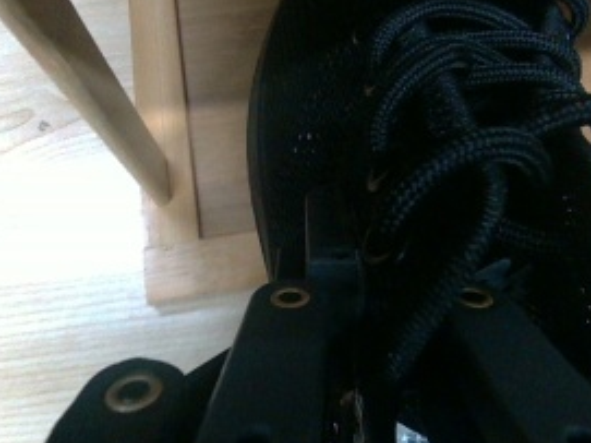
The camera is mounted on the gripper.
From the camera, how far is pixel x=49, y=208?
189 mm
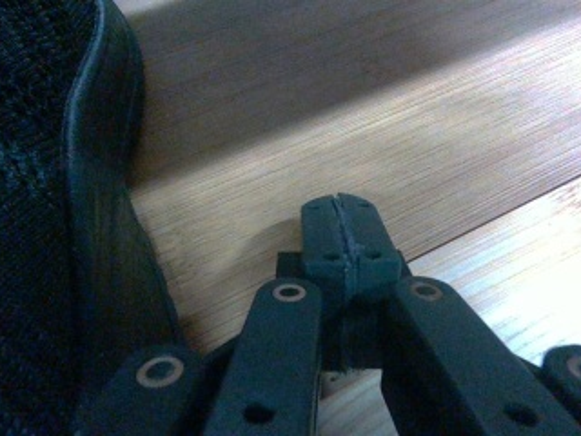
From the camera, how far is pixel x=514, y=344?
101 mm
